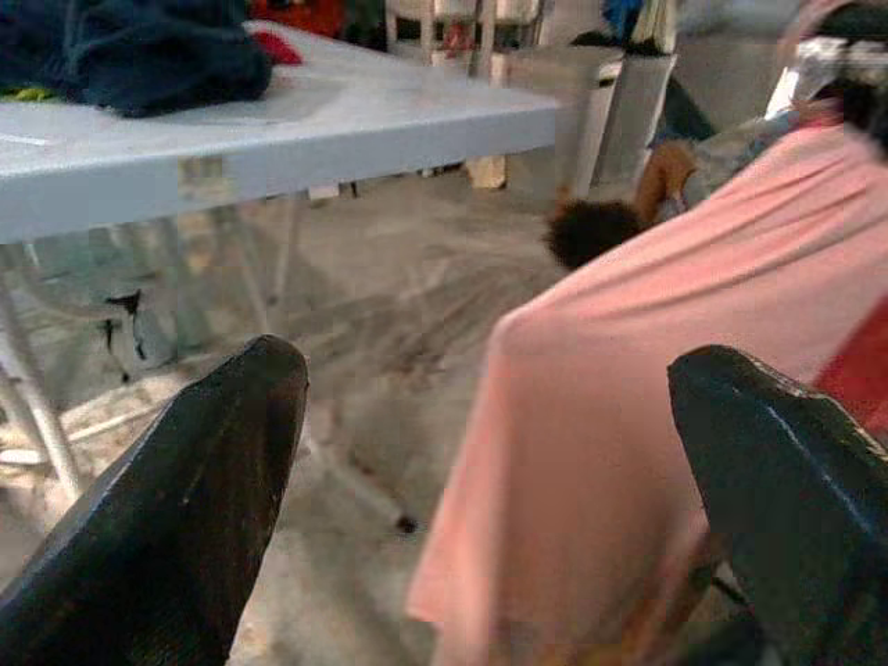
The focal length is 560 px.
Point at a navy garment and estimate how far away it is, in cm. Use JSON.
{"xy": [136, 58], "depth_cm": 40.9}
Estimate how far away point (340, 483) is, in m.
1.023
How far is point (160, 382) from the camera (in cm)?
123.0
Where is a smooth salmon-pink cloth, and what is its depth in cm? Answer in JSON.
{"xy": [569, 509], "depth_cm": 38.2}
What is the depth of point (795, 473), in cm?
6.7
